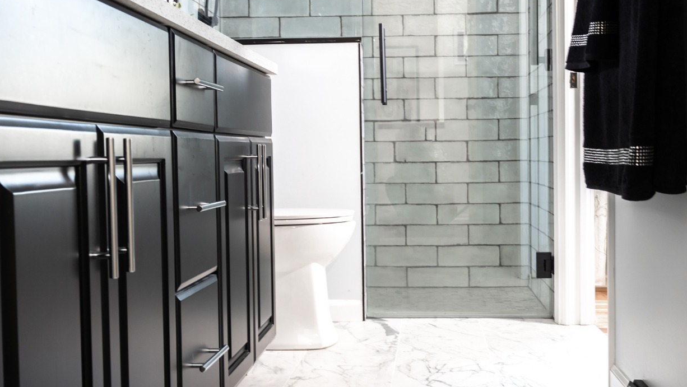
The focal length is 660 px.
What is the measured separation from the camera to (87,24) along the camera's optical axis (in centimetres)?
93

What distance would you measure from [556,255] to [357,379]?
1071mm

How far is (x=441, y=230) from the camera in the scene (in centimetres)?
281

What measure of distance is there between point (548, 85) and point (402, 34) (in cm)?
65

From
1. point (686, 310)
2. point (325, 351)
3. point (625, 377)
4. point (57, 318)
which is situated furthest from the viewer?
point (325, 351)

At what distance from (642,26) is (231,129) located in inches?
37.5

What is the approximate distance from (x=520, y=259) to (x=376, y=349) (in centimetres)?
80

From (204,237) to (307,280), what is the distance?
1057 mm

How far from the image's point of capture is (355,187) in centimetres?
283

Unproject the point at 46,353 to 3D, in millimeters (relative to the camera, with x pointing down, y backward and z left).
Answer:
(197, -825, 365)

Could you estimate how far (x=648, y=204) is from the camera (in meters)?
1.61

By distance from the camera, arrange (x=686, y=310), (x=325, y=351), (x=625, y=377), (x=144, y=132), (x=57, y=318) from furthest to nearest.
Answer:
(x=325, y=351) → (x=625, y=377) → (x=686, y=310) → (x=144, y=132) → (x=57, y=318)

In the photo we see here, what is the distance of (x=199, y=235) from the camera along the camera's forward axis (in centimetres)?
137

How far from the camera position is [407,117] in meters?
2.80

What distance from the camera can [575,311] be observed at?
2.66m

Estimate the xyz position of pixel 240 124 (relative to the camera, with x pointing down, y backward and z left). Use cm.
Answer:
(-18, -170, 26)

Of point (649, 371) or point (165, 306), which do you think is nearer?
point (165, 306)

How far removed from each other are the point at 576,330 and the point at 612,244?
0.81m

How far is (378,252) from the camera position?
9.36ft

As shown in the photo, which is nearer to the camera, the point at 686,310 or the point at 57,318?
the point at 57,318

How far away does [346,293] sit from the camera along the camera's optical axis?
9.36 feet

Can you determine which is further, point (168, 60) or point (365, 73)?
point (365, 73)

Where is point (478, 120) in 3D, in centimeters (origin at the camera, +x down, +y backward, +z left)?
(-31, -277, -57)
